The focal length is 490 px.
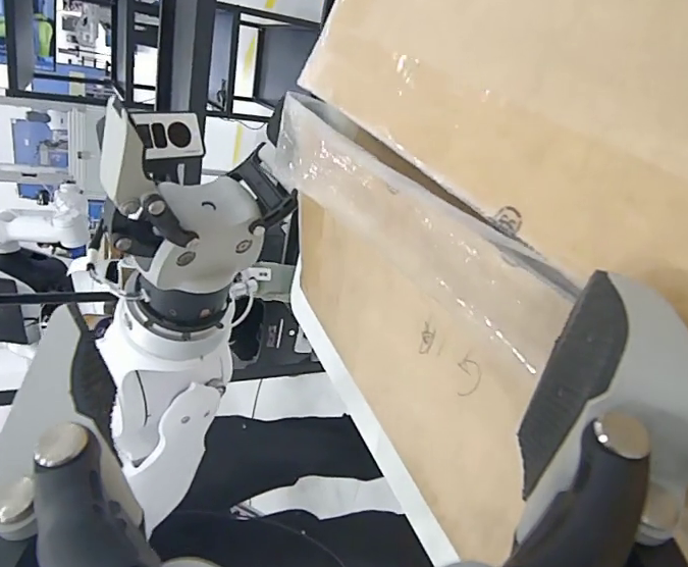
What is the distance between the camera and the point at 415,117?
0.584ft

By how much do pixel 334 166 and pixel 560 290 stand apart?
0.14 metres

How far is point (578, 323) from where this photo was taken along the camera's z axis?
9.2 centimetres

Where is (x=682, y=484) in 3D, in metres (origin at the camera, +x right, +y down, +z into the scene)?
(0.052, 0.032, 0.076)

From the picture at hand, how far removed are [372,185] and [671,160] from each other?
124 mm

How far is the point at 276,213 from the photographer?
0.29 meters

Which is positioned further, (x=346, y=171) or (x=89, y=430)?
(x=346, y=171)

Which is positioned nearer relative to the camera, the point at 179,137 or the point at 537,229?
the point at 537,229

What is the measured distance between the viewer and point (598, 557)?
0.06 meters

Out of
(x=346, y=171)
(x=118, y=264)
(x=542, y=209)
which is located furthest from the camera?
(x=118, y=264)

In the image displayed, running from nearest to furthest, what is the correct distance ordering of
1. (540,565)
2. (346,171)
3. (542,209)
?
(540,565) < (542,209) < (346,171)

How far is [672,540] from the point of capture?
3.13 inches

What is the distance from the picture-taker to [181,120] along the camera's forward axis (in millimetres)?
337

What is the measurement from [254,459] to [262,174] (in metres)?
0.90

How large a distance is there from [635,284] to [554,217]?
45mm

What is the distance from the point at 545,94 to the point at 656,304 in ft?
0.23

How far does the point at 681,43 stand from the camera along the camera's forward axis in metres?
0.11

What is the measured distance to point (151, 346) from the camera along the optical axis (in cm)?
32.5

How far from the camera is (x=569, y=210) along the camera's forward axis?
0.424 feet

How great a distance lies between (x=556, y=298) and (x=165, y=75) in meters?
0.89

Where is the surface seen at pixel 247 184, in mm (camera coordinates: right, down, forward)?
(-62, -57, 298)

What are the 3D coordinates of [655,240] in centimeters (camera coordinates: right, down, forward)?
(7.0, -0.9, 10.9)
